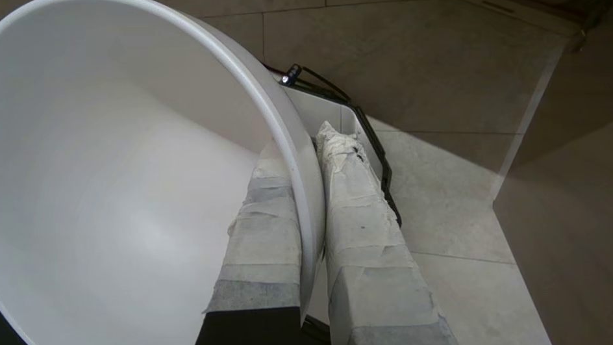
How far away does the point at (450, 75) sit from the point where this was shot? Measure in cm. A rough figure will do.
108 cm
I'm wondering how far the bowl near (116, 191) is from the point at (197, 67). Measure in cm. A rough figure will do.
6 cm
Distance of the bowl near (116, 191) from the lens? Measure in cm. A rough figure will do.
16 cm
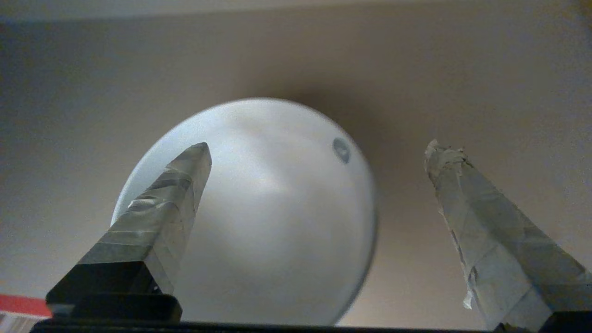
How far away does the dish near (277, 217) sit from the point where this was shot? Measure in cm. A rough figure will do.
18 cm
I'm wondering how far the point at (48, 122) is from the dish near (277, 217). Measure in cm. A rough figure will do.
23 cm
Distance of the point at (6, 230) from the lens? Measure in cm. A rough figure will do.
22 cm
